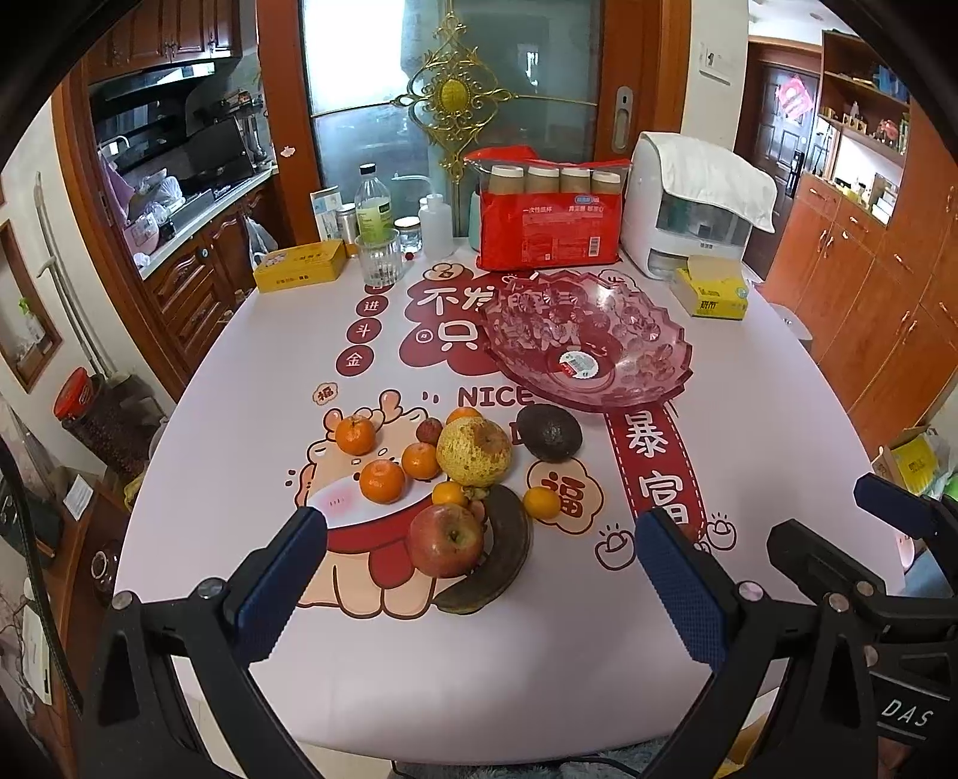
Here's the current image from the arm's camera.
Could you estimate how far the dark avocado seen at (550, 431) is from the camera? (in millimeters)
Estimated at 363 millimeters.
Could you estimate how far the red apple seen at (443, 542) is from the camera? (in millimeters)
Estimated at 283 millimeters.
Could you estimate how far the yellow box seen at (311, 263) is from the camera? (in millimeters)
Estimated at 622 millimeters.
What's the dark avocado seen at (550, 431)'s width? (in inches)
Probably around 2.8 inches.
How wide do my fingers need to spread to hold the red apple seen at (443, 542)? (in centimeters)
Looks like 6.4 centimeters.
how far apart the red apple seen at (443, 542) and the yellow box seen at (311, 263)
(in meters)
Somewhere around 0.590 meters.
